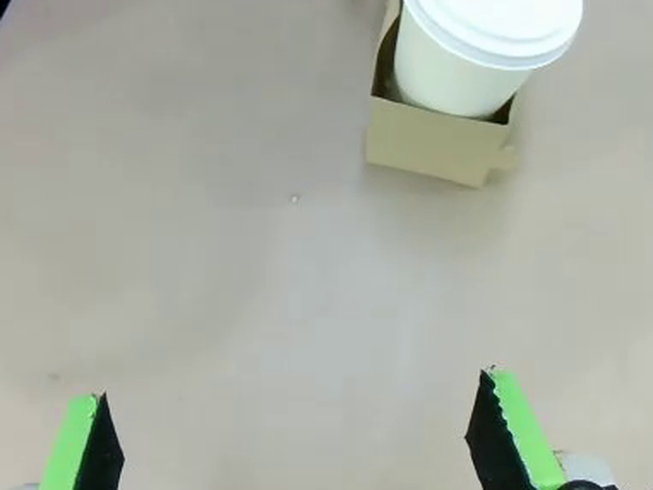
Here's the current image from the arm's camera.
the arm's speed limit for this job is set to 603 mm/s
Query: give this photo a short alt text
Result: lidded cup in cardboard holder, gripper below
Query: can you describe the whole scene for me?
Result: a white paper cup with a white lid sits in a tan cardboard holder near the top right of a plain, pale surface. two gripper fingers with bright green and black parts poke in from the bottom corners. the rest of the surface is mostly empty apart from a couple of tiny specks.
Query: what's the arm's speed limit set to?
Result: the speed limit is set to 603 mm/s.
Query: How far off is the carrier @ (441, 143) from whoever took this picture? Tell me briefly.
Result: The carrier @ (441, 143) sits 37 cm from the camera.
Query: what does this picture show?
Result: it shows a gripper's view of a pale surface with a lidded white cup standing in a cardboard holder.
